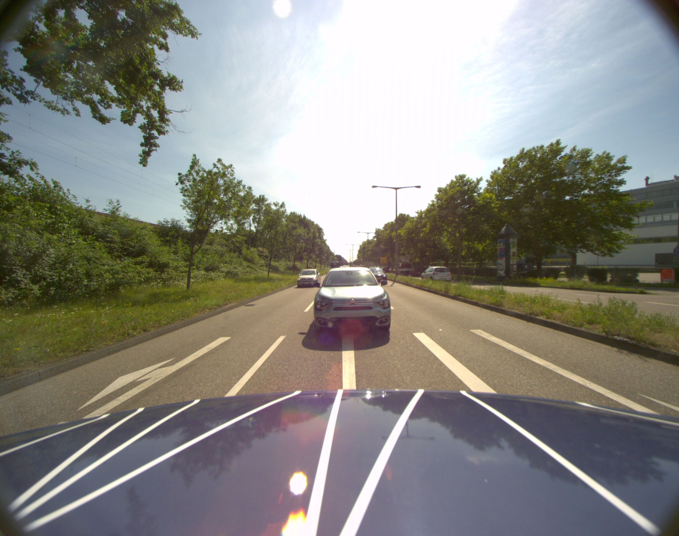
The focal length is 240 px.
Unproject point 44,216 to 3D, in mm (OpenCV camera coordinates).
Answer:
(-13930, -2526, 11221)

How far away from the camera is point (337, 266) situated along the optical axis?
223 feet

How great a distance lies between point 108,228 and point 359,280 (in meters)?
17.1

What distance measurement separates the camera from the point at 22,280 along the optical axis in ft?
27.5

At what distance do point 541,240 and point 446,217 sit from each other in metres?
9.91

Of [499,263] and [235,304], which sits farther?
[499,263]

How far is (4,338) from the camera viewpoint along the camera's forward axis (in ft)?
16.4

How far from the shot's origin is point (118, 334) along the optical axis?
5593 millimetres

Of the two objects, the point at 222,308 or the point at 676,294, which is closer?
the point at 222,308

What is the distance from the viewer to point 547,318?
18.6 ft

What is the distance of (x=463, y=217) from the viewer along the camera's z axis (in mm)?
26775

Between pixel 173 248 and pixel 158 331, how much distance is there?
50.6 ft

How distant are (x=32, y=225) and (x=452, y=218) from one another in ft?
103

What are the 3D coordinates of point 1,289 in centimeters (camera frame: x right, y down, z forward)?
(-1161, 64, 817)

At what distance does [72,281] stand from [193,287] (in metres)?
5.89

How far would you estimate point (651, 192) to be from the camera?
7355 centimetres

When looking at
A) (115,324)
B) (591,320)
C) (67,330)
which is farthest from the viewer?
(115,324)

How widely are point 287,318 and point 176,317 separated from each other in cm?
337

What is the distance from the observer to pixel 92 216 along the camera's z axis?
46.3 feet

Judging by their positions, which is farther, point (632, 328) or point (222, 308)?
point (222, 308)

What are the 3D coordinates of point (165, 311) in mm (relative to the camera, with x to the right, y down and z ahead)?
(-6290, 1453, 8533)

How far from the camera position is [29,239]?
8.79 metres

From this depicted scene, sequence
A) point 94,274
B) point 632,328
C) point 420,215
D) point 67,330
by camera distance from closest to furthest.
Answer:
point 632,328
point 67,330
point 94,274
point 420,215
